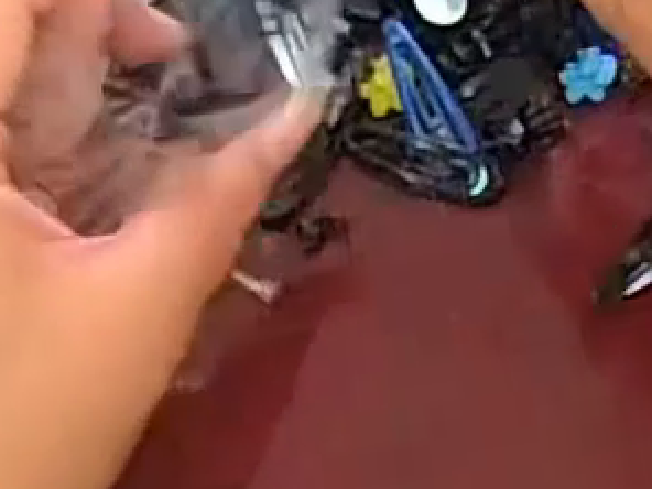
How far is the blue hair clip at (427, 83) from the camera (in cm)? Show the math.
Endpoints: (388, 19), (464, 156)
Physical size ≈ 3.9 cm
Size in the image = √((464 − 388)² + (156 − 19)²) = 157 px
Focal length ≈ 1380 px
Distance = focal length × physical size ÷ size in the image = 1380 × 3.9 ÷ 157 = 34.3 cm
